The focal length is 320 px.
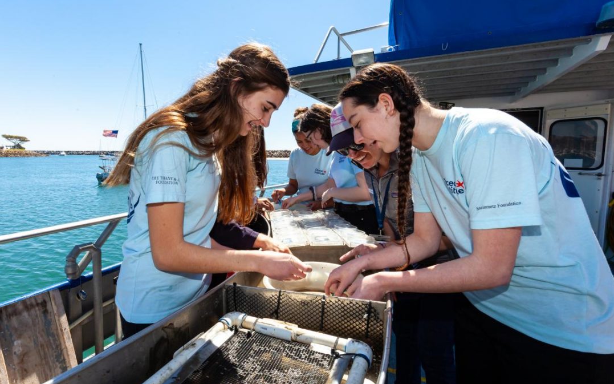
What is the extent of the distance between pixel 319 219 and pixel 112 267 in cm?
219

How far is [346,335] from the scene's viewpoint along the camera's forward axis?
1.23 metres

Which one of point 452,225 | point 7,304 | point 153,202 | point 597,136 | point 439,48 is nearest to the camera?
point 153,202

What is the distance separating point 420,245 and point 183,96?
1399 mm

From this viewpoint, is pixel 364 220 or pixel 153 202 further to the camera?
pixel 364 220

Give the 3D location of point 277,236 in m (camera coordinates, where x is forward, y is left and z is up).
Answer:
(2.43, 0.22, -0.33)

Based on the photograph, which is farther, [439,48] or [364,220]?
[439,48]

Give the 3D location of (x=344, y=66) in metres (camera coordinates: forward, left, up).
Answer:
(4.82, -0.55, 1.86)

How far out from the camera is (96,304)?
2.62m

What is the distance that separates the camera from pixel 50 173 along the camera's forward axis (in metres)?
64.5

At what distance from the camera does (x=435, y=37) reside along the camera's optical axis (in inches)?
169

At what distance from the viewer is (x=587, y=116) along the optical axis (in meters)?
5.43

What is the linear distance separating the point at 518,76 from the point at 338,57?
281 cm

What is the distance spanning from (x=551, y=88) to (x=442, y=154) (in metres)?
5.76

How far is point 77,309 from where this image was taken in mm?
2720

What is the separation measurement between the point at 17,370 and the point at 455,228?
294 centimetres

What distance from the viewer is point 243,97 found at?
150 centimetres

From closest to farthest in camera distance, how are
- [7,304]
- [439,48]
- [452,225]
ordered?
[452,225] → [7,304] → [439,48]

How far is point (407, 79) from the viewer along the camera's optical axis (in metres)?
1.46

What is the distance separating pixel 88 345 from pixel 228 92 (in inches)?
118

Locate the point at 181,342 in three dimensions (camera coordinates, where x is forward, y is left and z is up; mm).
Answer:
(1137, 442, -527)

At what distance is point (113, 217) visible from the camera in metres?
2.60

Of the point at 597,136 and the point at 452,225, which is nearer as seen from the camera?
the point at 452,225
